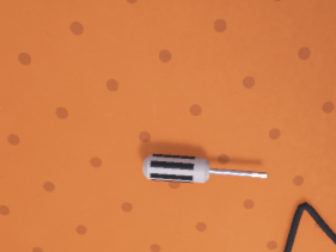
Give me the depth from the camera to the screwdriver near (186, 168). Around 9 inches.
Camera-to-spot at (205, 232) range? Estimated at 10 inches.
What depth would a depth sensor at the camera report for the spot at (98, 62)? Looks like 9 inches.
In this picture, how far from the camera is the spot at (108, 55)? I'd say 9 inches.
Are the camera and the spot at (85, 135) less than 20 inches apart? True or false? True.
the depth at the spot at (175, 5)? Estimated at 9 inches.
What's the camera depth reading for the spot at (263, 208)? Roughly 10 inches.
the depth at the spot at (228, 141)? Roughly 9 inches.
